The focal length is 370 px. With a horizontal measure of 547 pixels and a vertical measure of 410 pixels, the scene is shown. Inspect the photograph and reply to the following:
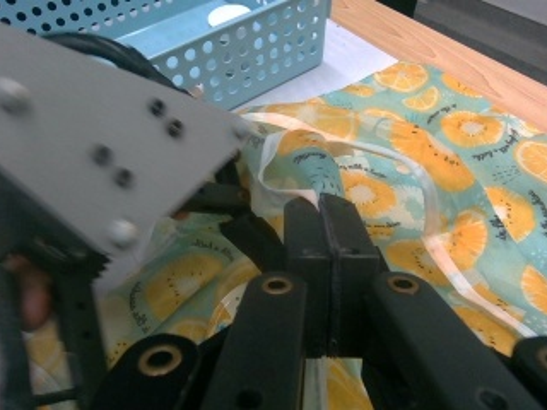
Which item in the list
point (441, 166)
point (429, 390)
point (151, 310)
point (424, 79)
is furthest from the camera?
point (424, 79)

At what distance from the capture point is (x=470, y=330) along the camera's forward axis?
0.071 meters

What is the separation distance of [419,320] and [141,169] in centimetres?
6.6

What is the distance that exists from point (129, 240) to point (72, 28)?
16.04 inches

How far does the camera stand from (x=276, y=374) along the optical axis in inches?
2.44

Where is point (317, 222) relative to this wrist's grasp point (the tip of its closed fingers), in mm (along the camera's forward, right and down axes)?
(6, 2, -3)

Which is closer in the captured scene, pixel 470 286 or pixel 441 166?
pixel 470 286

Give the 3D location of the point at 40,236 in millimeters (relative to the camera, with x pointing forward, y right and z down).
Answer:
(100, -62, 8)

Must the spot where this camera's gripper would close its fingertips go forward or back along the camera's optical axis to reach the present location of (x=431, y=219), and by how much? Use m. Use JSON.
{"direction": "forward", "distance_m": 0.121}

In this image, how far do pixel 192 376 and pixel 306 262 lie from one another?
0.135ft

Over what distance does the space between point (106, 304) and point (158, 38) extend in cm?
31.8

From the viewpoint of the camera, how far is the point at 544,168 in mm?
245

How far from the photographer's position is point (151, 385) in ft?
0.210

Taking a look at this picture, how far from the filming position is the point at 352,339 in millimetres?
98

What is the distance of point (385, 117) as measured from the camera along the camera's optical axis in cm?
30.1

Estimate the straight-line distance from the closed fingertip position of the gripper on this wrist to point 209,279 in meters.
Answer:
0.120

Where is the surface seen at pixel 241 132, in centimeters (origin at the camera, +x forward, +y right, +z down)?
(9.8, -0.8, -1.9)

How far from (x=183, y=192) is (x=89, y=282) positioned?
0.054 m

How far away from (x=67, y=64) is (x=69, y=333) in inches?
2.98

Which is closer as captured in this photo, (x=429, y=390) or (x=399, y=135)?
(x=429, y=390)

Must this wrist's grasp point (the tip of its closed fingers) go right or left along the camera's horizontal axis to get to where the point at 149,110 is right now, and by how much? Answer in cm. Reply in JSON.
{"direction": "left", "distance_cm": 3.9}

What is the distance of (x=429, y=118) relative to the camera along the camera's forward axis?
0.298m

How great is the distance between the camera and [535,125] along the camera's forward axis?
32.1cm

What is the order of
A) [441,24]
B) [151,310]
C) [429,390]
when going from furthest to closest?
[441,24], [151,310], [429,390]

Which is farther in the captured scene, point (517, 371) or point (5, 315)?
point (5, 315)

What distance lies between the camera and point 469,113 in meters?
0.293

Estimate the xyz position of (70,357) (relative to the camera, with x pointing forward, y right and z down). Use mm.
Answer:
(107, -58, 44)
